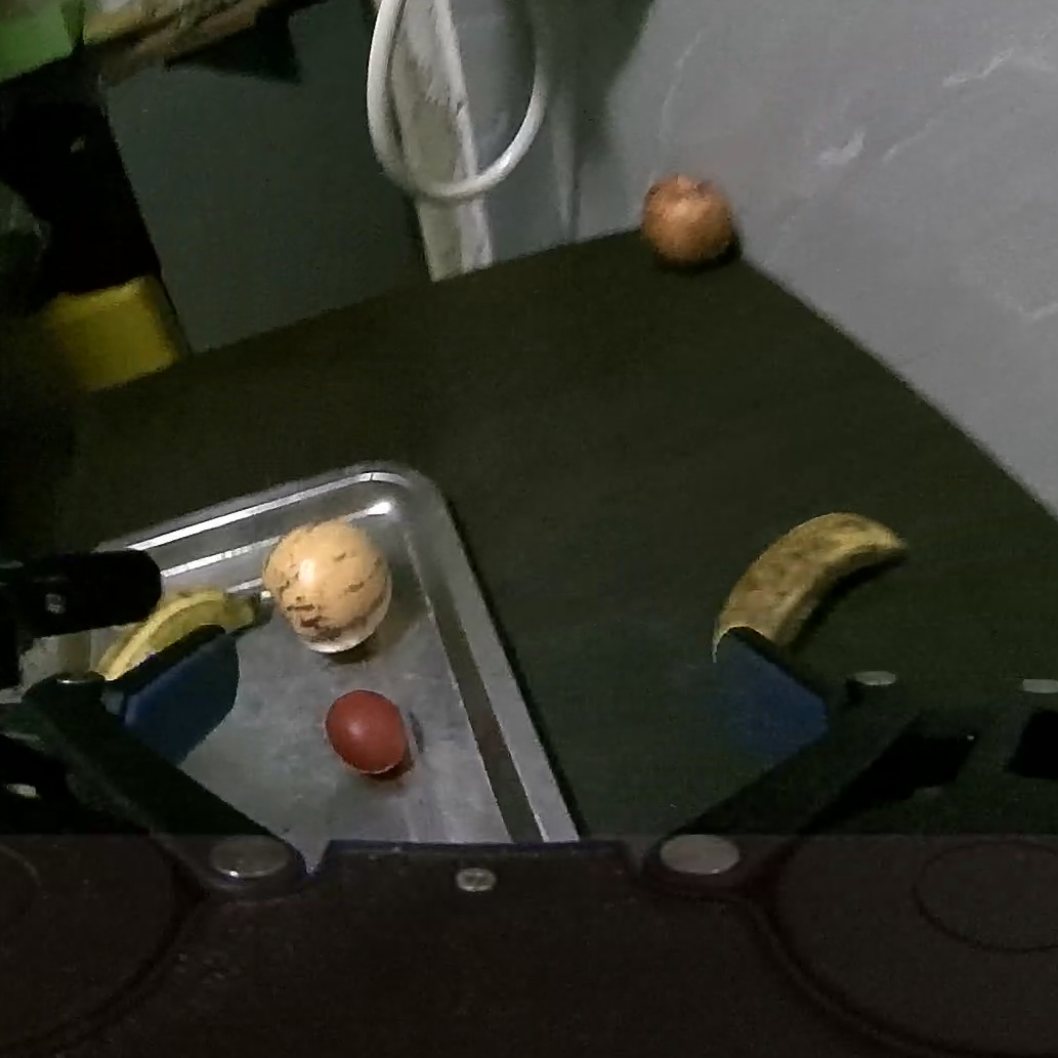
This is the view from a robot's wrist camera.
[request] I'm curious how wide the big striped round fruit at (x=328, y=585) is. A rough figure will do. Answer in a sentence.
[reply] In reality, the big striped round fruit at (x=328, y=585) is 53 mm wide.
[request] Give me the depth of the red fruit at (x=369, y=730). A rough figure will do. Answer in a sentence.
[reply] The red fruit at (x=369, y=730) appears at a camera distance of 263 mm.
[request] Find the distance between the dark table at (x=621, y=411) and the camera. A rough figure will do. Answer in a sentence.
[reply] The z-distance from the camera to the dark table is 414 mm.
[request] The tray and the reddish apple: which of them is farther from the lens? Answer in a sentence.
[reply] Between the reddish apple and the tray, the one that lies farther from the camera is the reddish apple.
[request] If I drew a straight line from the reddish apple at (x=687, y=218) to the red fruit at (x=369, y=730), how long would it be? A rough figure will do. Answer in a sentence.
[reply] The 3D distance between the reddish apple and the red fruit at (x=369, y=730) comes to 383 mm.
